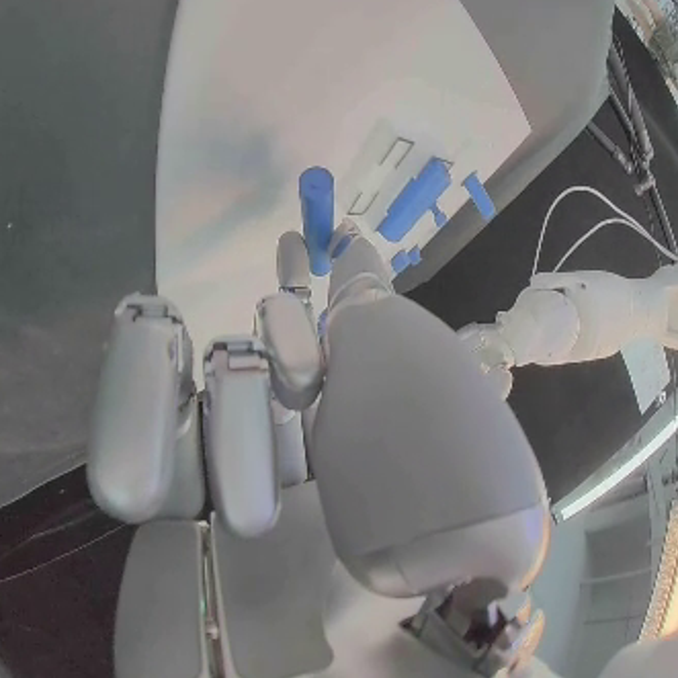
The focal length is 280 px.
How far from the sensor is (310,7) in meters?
0.062

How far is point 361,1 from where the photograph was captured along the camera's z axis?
6.7cm

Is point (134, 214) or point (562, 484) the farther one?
point (562, 484)

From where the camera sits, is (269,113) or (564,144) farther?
(564,144)

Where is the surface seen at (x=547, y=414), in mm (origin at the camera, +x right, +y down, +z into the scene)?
(842, 264, 917)

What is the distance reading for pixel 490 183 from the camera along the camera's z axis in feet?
1.173

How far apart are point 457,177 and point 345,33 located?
0.703 feet

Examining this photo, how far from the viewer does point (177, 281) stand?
14.3 cm

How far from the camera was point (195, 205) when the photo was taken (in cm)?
10.9

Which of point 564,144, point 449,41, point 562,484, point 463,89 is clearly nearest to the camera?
point 449,41

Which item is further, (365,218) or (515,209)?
(515,209)

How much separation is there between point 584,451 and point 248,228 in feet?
4.409

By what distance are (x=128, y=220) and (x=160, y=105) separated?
1.77 inches

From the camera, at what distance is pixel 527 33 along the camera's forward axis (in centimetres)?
11.0

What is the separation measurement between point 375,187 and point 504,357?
0.289 meters

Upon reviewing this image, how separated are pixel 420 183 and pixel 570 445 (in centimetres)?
122.7

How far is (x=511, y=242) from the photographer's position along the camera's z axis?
657 mm

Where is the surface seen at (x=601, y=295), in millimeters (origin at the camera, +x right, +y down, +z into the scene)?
(377, -42, 286)

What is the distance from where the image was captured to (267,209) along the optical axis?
14.3 cm

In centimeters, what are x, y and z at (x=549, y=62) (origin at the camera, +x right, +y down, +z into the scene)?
(18.7, -19.4, 14.9)

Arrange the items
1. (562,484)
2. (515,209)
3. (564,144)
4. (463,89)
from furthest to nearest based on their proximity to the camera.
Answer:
(562,484)
(515,209)
(564,144)
(463,89)

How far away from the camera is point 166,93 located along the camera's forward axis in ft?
0.206

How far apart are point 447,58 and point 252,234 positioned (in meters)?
0.135
